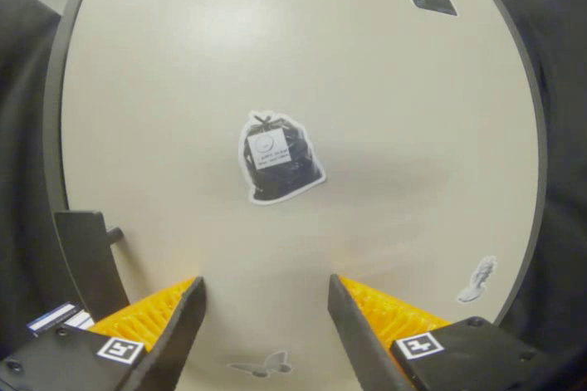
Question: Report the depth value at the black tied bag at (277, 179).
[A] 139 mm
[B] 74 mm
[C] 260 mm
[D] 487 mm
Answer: [A] 139 mm

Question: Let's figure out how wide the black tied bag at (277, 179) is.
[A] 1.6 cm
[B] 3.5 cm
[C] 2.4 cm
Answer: [B] 3.5 cm

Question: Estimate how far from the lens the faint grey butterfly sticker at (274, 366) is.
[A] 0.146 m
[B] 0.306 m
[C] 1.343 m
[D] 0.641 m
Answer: [A] 0.146 m

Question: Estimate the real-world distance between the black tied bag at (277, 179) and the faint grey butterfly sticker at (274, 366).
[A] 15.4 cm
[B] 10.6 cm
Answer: [A] 15.4 cm

